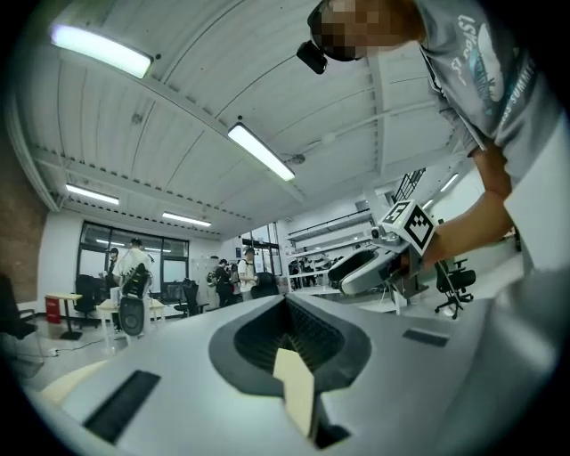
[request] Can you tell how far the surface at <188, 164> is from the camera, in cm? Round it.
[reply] Around 188 cm.
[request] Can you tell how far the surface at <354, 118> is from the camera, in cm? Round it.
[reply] Around 153 cm.
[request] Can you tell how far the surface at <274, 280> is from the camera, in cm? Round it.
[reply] Around 170 cm.
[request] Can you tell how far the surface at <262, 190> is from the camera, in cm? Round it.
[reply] Around 304 cm.
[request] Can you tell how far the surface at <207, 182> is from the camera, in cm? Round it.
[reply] Around 242 cm.
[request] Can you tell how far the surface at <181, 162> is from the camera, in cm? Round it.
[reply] Around 180 cm.
